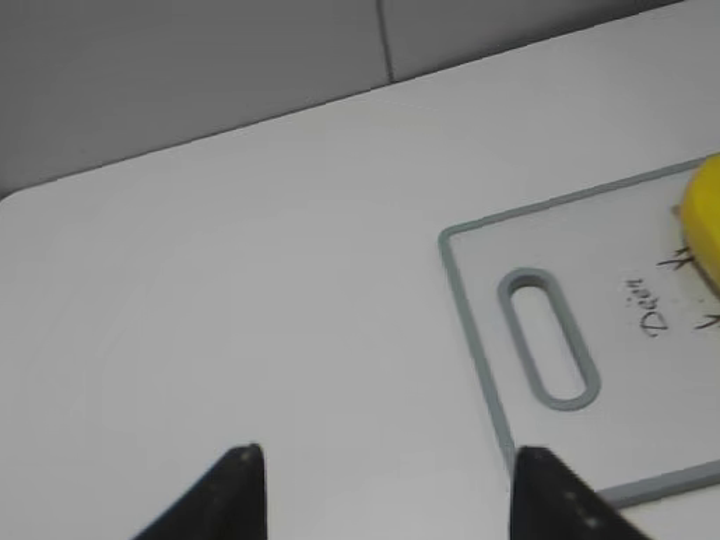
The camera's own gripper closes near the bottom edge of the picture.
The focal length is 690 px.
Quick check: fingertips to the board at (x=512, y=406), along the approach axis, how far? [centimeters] 26.2 cm
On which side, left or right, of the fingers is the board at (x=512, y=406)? Right
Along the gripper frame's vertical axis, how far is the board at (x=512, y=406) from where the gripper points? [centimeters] 12.2 cm down
